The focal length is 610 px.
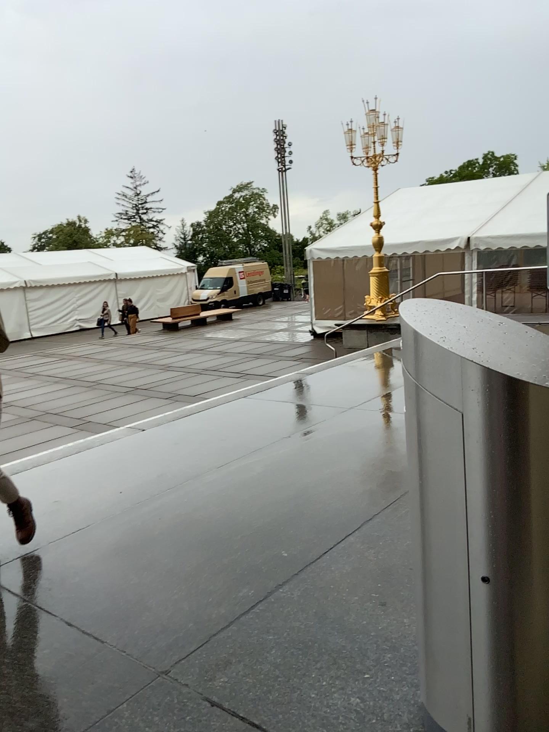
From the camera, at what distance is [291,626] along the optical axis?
2393 millimetres

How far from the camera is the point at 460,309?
1801 mm

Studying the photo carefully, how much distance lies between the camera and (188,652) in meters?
2.29

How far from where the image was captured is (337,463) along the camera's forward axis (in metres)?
4.15

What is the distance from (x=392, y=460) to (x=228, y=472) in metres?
1.11

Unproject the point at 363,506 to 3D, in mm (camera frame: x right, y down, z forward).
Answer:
(497, 808, 3455)

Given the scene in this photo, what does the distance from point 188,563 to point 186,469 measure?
1.24 metres

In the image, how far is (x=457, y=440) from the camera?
4.90 feet

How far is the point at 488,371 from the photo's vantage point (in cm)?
143

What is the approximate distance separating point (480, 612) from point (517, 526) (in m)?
0.26

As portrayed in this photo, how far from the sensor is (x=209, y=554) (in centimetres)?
304

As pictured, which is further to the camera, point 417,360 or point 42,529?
point 42,529

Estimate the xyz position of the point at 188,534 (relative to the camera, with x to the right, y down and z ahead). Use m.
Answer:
(-0.47, 0.92, 3.27)

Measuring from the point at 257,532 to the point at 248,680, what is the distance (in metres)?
1.16

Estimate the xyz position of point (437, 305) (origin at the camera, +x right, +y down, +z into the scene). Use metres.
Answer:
(0.48, -0.17, 1.80)

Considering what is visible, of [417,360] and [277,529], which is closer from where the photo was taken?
[417,360]

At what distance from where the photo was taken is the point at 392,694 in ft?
6.51

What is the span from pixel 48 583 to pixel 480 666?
6.84 ft

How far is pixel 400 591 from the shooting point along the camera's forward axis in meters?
2.56

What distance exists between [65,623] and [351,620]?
1.19 meters
